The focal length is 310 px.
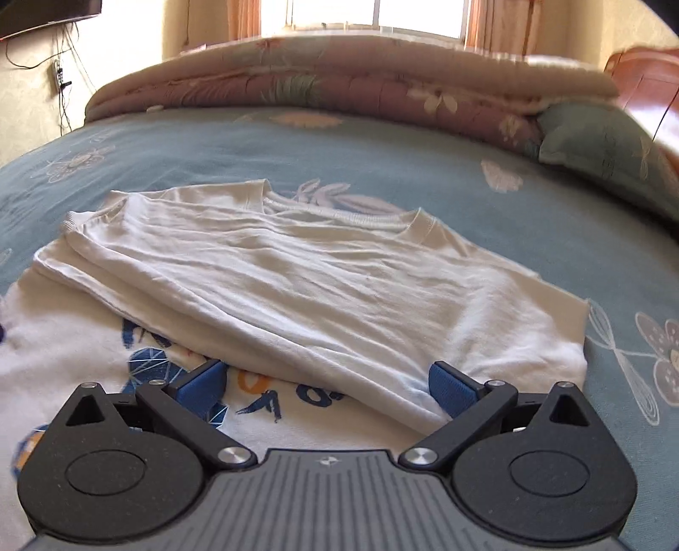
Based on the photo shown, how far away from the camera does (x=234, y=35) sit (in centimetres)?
176.3

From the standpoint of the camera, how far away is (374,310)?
0.172m

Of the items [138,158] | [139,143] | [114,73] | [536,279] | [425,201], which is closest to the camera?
[536,279]

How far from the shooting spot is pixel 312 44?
60.3 cm

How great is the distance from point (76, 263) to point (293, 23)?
101.73 inches

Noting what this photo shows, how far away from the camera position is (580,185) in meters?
0.456

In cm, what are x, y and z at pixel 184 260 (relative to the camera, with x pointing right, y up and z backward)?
(-10.1, 2.2, -20.6)

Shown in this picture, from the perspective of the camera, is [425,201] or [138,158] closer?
[425,201]

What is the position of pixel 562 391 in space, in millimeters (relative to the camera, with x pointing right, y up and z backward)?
(70, -30, -72)

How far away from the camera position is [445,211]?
0.964 ft

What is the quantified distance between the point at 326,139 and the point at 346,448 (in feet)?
1.531

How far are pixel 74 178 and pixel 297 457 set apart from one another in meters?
0.551

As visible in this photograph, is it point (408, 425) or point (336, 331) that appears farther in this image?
point (336, 331)

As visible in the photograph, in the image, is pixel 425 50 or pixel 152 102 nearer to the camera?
pixel 425 50

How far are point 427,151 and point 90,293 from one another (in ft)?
1.597

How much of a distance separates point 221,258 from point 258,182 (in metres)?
0.123

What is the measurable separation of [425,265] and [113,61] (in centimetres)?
223.4

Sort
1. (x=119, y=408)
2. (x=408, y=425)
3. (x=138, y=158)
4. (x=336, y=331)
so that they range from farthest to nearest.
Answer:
(x=138, y=158) > (x=336, y=331) > (x=408, y=425) > (x=119, y=408)

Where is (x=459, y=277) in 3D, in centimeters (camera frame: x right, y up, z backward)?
(8.6, 0.9, -19.6)

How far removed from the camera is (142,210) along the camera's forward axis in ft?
0.832

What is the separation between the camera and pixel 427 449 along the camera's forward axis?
0.194 ft

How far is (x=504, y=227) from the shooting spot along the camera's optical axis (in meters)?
0.282

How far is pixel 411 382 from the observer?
0.136 m
